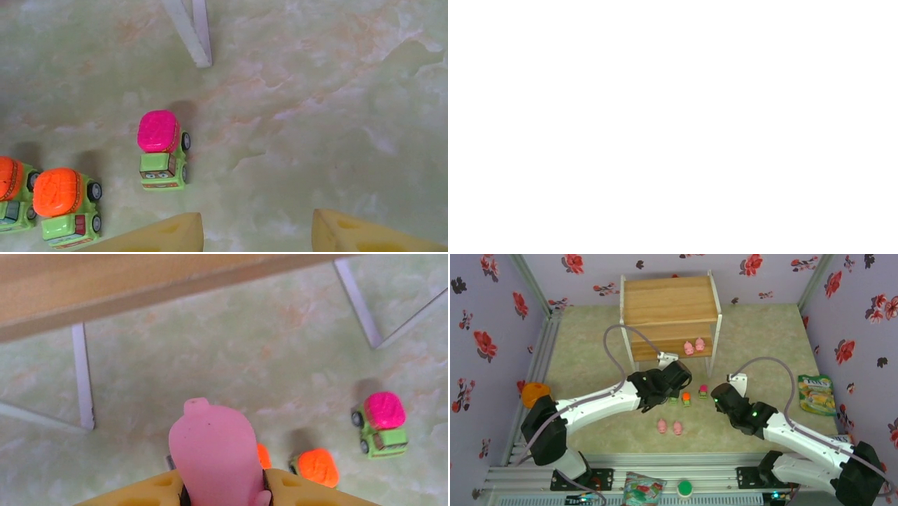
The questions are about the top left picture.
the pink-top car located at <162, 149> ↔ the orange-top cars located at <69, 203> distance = 6.6 centimeters
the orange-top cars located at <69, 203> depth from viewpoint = 18.9 centimeters
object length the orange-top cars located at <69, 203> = 5.4 centimeters
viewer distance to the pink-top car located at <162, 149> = 19.8 centimeters
